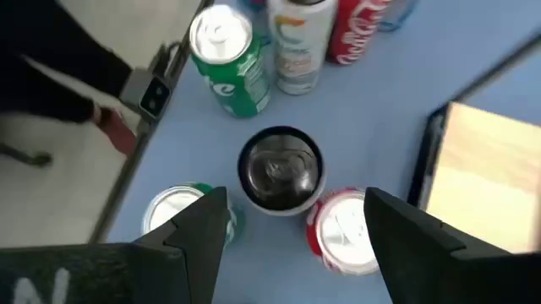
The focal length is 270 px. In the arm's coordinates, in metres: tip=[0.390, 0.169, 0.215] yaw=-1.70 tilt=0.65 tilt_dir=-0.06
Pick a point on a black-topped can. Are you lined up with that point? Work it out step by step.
Black-topped can: pixel (281, 169)
Going straight down, the gripper lands at: (296, 211)
Offset right in the picture ≈ -0.009 m
Offset up in the picture ≈ 0.025 m
Picture right, in the arm's axes = (cos(yaw), sin(yaw)) = (cos(-1.70), sin(-1.70)) = (-0.129, -0.992)
Picture up, in the arm's axes = (-sin(yaw), cos(yaw)) = (0.992, -0.129)
Move = offset right × picture right + offset up × picture up = -0.009 × (-0.129, -0.992) + 0.025 × (0.992, -0.129) = (0.026, 0.006) m
Goal = tip + move = (0.390, 0.169) + (0.026, 0.006) = (0.416, 0.175) m
Length of the move = √(0.026² + 0.006²) = 0.027 m
Lined up (within 0.02 m)? 0.027 ≥ 0.02, so no
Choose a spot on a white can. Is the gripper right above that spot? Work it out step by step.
White can: pixel (295, 46)
Going straight down, the gripper lands at: (296, 211)
Offset right in the picture ≈ 0.003 m
Offset up in the picture ≈ 0.147 m
Picture right, in the arm's axes = (cos(yaw), sin(yaw)) = (cos(-1.70), sin(-1.70)) = (-0.129, -0.992)
Picture up, in the arm's axes = (-sin(yaw), cos(yaw)) = (0.992, -0.129)
Move = offset right × picture right + offset up × picture up = 0.003 × (-0.129, -0.992) + 0.147 × (0.992, -0.129) = (0.145, -0.022) m
Goal = tip + move = (0.390, 0.169) + (0.145, -0.022) = (0.535, 0.147) m
Length of the move = √(0.145² + (-0.022)²) = 0.147 m
Lined up (within 0.02 m)? 0.147 ≥ 0.02, so no
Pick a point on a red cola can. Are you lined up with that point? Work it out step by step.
Red cola can: pixel (359, 30)
Going straight down, the gripper lands at: (296, 211)
Offset right in the picture ≈ 0.071 m
Offset up in the picture ≈ 0.189 m
Picture right, in the arm's axes = (cos(yaw), sin(yaw)) = (cos(-1.70), sin(-1.70)) = (-0.129, -0.992)
Picture up, in the arm's axes = (-sin(yaw), cos(yaw)) = (0.992, -0.129)
Move = offset right × picture right + offset up × picture up = 0.071 × (-0.129, -0.992) + 0.189 × (0.992, -0.129) = (0.178, -0.095) m
Goal = tip + move = (0.390, 0.169) + (0.178, -0.095) = (0.568, 0.074) m
Length of the move = √(0.178² + (-0.095)²) = 0.202 m
Lined up (within 0.02 m)? 0.202 ≥ 0.02, so no
